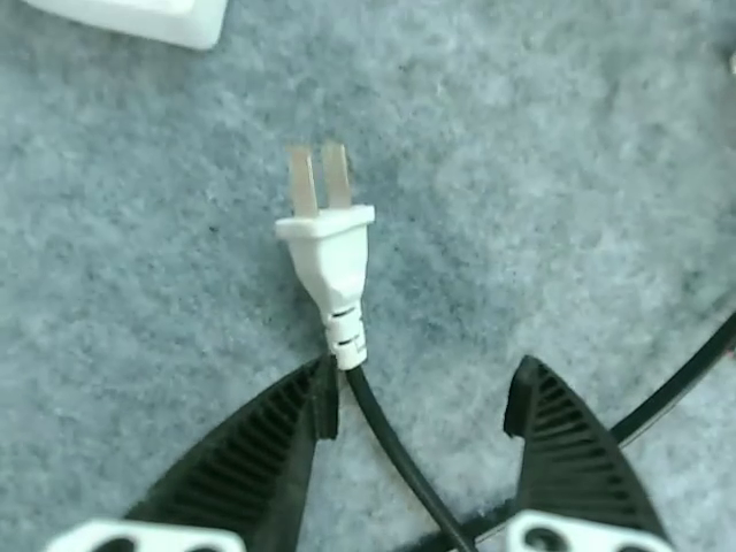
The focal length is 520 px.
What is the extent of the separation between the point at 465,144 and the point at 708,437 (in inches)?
3.91

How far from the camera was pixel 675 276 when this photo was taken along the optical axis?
0.134 m

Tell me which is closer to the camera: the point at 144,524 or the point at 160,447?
the point at 144,524

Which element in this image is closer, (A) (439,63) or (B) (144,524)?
(B) (144,524)

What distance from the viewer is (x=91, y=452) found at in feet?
0.415

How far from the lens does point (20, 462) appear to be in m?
0.125

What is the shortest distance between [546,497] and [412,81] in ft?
0.323

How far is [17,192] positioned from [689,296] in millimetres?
168

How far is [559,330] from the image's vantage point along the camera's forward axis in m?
0.133

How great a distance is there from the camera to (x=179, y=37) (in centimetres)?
11.9

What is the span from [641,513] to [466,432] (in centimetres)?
5.5

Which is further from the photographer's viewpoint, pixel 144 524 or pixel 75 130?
pixel 75 130

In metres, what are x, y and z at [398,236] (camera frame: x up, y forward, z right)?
(0.010, 0.131, 0.004)

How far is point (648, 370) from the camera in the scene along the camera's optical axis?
13.4 cm

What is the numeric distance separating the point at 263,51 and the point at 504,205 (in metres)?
0.071

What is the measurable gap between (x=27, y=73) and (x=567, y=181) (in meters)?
0.135

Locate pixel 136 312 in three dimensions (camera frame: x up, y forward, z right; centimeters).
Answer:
(-0.9, 12.7, -6.0)

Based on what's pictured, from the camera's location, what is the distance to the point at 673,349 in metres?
0.135

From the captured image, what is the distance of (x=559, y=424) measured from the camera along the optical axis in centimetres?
9.8

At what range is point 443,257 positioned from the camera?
0.131 m

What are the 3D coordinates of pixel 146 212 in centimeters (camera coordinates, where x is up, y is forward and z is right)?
(1.6, 12.7, -5.7)
